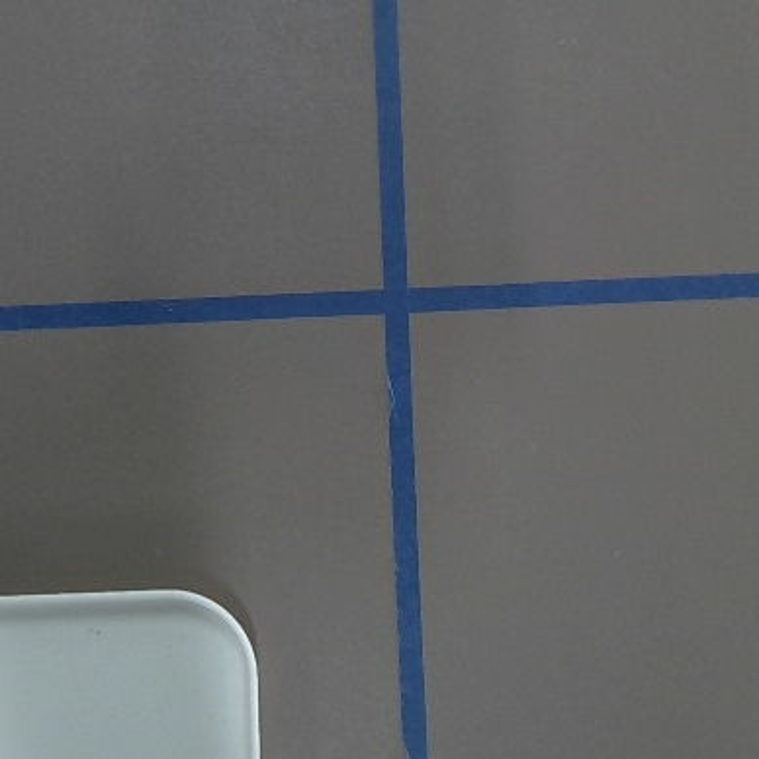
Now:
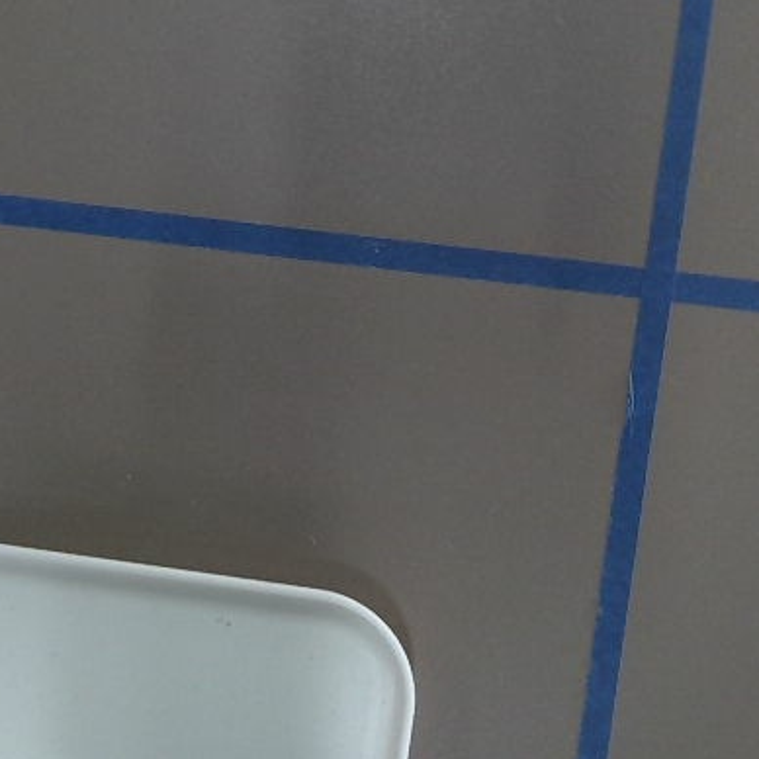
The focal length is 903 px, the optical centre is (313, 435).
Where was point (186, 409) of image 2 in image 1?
[36, 462]
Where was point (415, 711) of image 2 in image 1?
[259, 675]
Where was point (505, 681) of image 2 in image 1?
[332, 638]
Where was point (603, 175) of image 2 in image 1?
[338, 222]
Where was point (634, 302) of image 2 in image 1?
[380, 318]
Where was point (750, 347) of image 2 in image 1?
[475, 338]
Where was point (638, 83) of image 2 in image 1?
[352, 147]
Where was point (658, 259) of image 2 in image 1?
[392, 280]
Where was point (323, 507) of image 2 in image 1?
[162, 523]
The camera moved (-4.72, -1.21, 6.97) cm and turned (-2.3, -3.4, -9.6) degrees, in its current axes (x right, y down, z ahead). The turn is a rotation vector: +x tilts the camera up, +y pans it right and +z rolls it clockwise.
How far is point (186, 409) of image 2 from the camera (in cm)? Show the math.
In image 1: (36, 462)
Lens distortion: small
Corrected for the turn = (36, 462) rotated by (2.3, 3.4, 9.6) degrees = (96, 384)
Parallax in x = 96 - 186 = -90 px
Pixels from centre = 96 - 313 = -217 px
Depth = (focal length * move right - pixels from centre * move ahead) / parallax = (903 * (-4.72) - (-217) * 6.97) / (-90) = (-4262.16 - (-1512.49)) / (-90) = -2749.67 / (-90) = 30.6 cm
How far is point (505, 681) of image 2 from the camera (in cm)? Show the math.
In image 1: (332, 638)
Lens distortion: small
Corrected for the turn = (332, 638) rotated by (2.3, 3.4, 9.6) degrees = (354, 606)
Parallax in x = 354 - 505 = -151 px
Pixels from centre = 354 - 313 = 41 px
Depth = (focal length * move right - pixels from centre * move ahead) / parallax = (903 * (-4.72) - 41 * 6.97) / (-151) = (-4262.16 - 285.77) / (-151) = -4547.93 / (-151) = 30.1 cm
